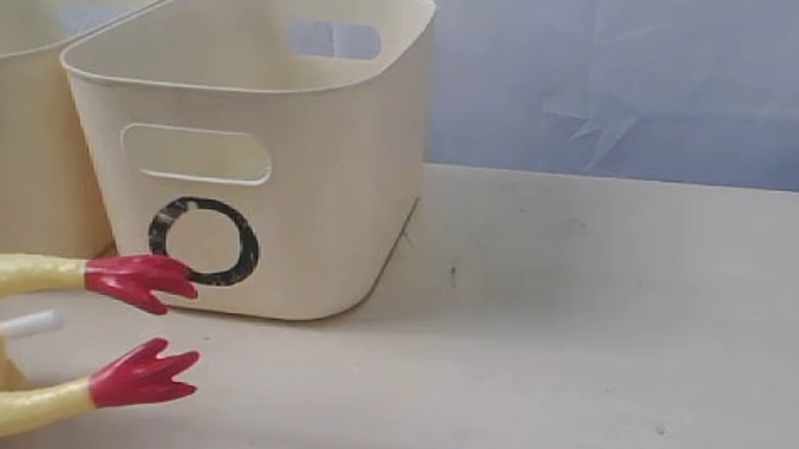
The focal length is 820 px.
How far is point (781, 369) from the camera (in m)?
0.459
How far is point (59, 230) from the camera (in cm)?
51.1
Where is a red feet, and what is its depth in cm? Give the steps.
Location: (136, 379)
Opposite edges: (91, 377), (188, 368)
Size in the image = √((188 - 91)² + (377 - 368)²) = 97 px
True size ≈ 3.8 cm
Depth = focal length · true size / size in the image = 820 · 3.8 / 97 = 32.1 cm
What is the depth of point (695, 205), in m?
0.639
